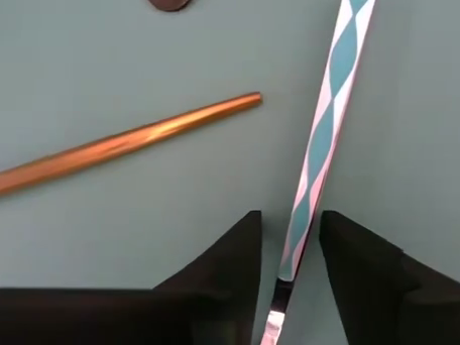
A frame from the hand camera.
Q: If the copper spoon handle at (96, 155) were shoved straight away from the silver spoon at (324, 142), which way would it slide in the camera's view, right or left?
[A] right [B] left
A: B
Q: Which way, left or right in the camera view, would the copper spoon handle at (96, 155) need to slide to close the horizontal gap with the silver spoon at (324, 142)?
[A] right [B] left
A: A
